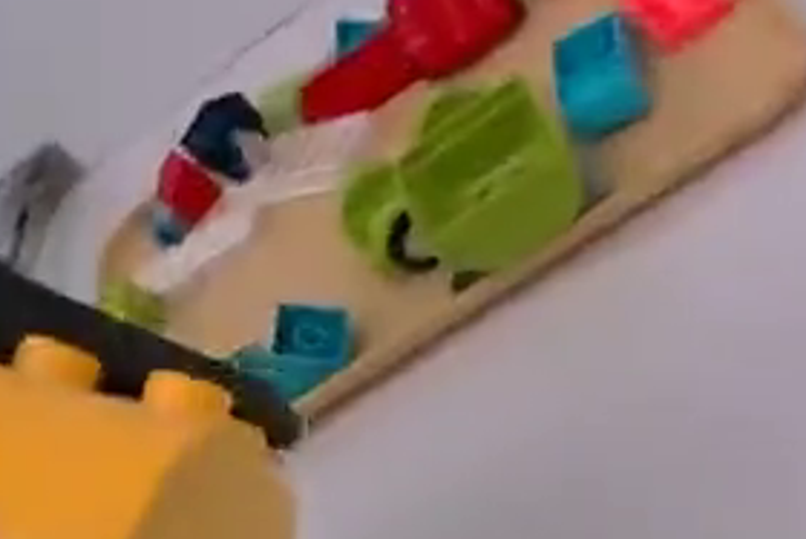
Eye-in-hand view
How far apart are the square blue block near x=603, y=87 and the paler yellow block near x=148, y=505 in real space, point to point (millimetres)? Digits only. 396
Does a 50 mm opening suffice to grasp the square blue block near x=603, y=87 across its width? yes
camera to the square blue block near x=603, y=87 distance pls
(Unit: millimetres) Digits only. 456
